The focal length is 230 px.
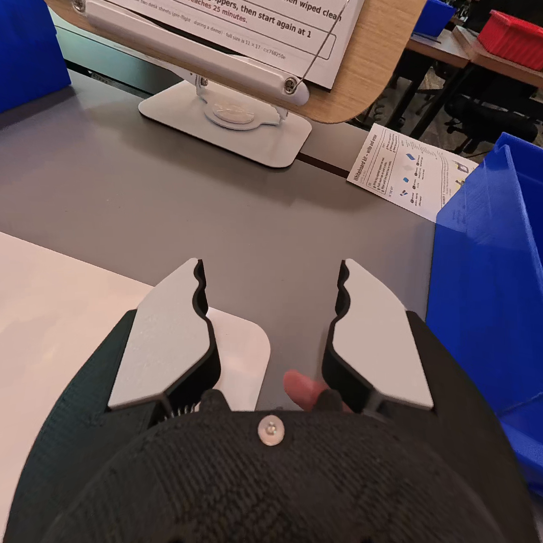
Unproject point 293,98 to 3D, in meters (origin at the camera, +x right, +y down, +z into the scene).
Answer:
(0.019, -0.151, 0.199)

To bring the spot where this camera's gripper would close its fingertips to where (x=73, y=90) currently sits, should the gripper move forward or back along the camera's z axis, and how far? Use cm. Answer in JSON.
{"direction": "forward", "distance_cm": 16.2}

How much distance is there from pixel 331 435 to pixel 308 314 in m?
0.149

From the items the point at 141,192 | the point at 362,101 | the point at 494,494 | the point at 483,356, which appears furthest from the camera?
the point at 141,192

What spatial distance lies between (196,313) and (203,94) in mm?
405

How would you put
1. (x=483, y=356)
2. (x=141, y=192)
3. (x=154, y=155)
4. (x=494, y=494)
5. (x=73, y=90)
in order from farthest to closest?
(x=73, y=90) > (x=154, y=155) > (x=141, y=192) > (x=483, y=356) > (x=494, y=494)

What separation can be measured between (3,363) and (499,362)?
11.13 inches

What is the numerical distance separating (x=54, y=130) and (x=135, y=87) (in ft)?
0.499

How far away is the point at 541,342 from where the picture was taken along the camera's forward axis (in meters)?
0.105

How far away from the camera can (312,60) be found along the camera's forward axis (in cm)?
18.2

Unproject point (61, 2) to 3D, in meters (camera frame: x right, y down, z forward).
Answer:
(-0.190, -0.244, 0.207)

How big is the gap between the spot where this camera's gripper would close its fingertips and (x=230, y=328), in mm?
68

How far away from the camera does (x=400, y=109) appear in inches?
58.51

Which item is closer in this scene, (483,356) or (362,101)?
(483,356)

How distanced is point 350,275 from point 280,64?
20.3 cm

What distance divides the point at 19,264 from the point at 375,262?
31.1cm

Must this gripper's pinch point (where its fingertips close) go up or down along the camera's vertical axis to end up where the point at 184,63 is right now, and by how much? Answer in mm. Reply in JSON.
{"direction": "up", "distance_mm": 183}

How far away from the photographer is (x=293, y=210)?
266 mm

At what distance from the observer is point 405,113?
8.711ft

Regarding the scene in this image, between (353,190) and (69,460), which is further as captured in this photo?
(353,190)

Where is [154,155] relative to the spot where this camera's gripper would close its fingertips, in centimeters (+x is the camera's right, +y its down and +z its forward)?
(-13.9, -13.1, 12.5)

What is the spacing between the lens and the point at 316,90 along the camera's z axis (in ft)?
0.671

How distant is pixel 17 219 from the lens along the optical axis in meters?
0.191

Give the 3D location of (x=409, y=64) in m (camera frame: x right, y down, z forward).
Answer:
(0.672, -1.005, 1.108)

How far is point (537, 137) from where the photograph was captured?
3114mm

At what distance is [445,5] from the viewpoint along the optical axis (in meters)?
1.076

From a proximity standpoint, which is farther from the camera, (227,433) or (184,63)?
(184,63)
